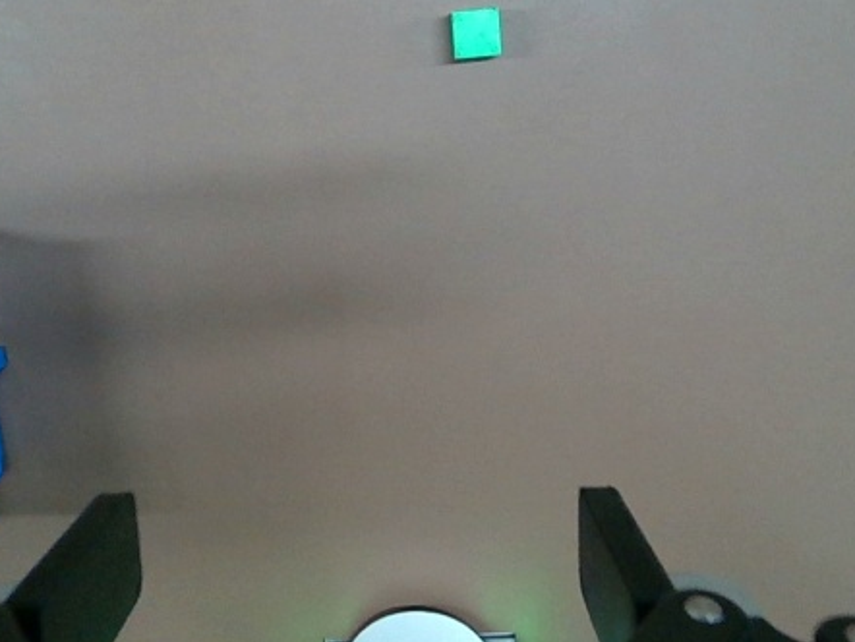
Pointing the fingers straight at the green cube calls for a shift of 63 millimetres to the right and 165 millimetres up.
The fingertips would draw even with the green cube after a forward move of 411 millimetres.
